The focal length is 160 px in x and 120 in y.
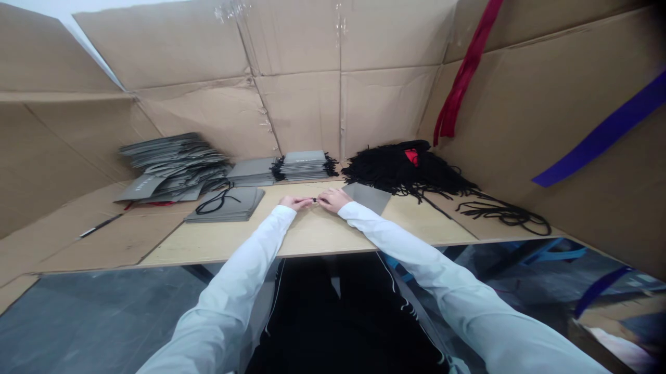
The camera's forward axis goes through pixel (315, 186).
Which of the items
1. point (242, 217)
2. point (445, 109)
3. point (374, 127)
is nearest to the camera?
point (242, 217)

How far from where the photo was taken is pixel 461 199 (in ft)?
1.474

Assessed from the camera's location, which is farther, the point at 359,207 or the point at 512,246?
the point at 512,246

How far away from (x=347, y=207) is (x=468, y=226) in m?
0.271

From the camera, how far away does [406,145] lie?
2.028 ft

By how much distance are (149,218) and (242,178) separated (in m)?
0.296

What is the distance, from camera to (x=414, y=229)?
367 mm

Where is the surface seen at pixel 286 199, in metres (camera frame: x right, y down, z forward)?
(-0.072, 0.041, 0.406)

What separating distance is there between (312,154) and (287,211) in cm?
45.8

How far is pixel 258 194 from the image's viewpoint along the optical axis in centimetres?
55.3

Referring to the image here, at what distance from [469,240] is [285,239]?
0.379m

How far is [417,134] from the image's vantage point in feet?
2.352

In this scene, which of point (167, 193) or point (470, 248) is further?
point (470, 248)

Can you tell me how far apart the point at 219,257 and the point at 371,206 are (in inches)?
15.34

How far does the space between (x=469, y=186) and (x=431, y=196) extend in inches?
5.52

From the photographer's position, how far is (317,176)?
0.657 meters

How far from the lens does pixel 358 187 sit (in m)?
0.537

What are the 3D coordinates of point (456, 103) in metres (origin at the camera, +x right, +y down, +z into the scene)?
(0.408, -0.319, 0.475)

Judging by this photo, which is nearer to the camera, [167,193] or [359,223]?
[359,223]

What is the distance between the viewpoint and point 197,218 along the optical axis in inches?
17.90

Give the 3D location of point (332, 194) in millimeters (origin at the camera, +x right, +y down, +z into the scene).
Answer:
(43, 26, 409)

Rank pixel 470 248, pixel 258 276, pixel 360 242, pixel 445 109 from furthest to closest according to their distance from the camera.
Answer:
pixel 470 248 → pixel 445 109 → pixel 360 242 → pixel 258 276

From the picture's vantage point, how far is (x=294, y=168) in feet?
2.081
